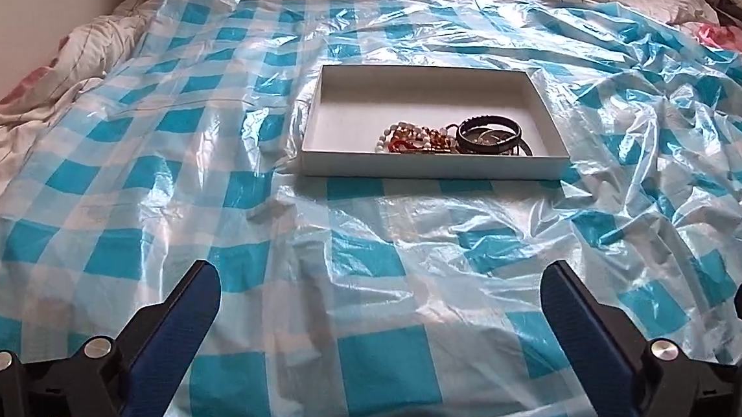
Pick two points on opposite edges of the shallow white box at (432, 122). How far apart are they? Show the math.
Real size ≈ 30.8 cm
Edges: (308, 118), (555, 126)
Size in the image = √((555 − 308)² + (126 − 118)²) = 247 px
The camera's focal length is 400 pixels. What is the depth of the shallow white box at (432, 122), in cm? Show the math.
Distance = focal length × real size ÷ size in the image = 400 × 30.8 ÷ 247 = 49.9 cm
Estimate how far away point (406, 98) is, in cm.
54.2
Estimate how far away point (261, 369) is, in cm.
23.2
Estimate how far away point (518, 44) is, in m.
0.70
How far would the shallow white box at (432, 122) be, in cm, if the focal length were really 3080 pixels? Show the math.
Distance = focal length × real size ÷ size in the image = 3080 × 30.8 ÷ 247 = 384.1 cm
